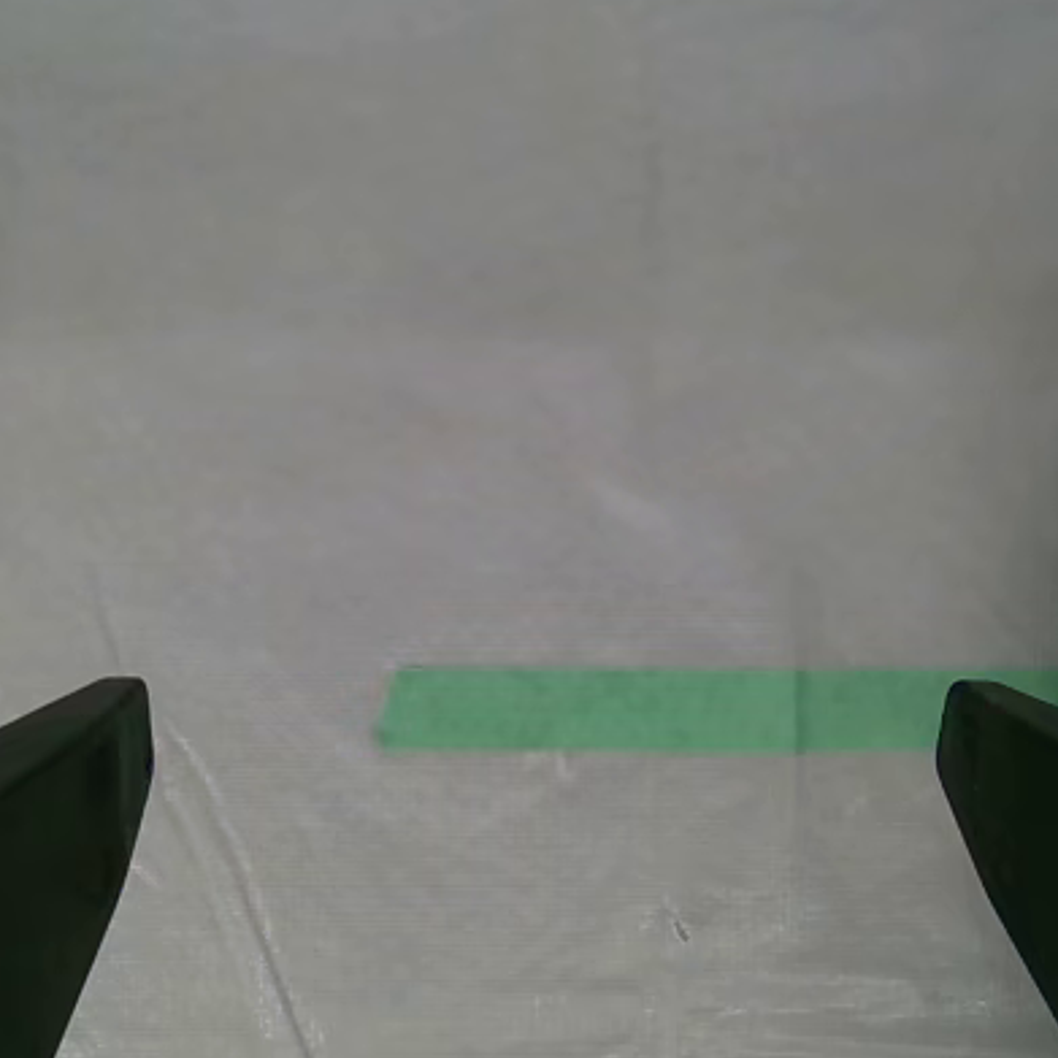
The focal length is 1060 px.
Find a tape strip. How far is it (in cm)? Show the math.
Pixel: (629, 710)
Endpoints: (756, 672), (756, 750)
Apparent size = 750 - 672 = 78 px
Actual size: about 1.8 cm
Depth = focal length * actual size / apparent size = 1060 * 1.8 / 78 = 24.5 cm
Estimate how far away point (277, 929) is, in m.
0.240
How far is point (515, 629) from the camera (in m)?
0.241
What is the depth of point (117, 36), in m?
0.243
